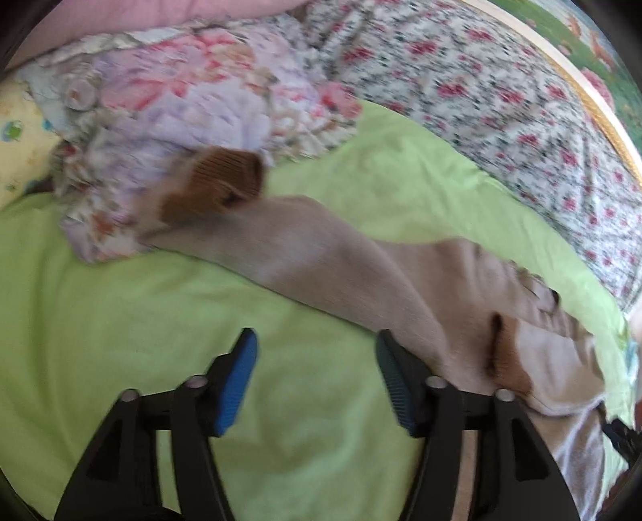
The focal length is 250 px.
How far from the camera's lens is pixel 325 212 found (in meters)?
0.22

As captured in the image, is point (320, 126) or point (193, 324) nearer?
point (193, 324)

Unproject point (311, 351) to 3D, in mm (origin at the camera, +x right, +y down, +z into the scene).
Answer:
(-7, 66, 172)

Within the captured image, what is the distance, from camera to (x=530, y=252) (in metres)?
0.37

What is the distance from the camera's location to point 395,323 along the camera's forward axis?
0.594ft

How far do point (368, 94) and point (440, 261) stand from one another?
13.92 inches

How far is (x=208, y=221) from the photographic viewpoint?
0.19 metres

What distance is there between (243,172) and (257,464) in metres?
0.20

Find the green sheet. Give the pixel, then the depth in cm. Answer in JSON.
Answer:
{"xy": [120, 312], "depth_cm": 14.2}

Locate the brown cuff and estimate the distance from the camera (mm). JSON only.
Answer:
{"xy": [217, 187], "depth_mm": 151}

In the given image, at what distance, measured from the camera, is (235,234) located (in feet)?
0.64

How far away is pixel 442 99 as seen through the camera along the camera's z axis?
34.9cm

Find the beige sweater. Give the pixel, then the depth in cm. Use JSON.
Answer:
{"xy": [328, 248], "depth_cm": 20.0}

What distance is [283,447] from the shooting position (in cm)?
12.0

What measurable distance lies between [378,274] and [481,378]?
146mm

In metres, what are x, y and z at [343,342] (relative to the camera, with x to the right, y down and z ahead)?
(0.018, 0.063, 0.183)

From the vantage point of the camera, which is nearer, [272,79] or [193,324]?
[193,324]

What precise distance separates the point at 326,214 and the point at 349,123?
0.869 feet

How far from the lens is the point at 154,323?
14.8 centimetres

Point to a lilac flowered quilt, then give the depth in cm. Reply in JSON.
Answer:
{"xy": [193, 104], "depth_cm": 19.6}

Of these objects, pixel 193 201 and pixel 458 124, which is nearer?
pixel 193 201
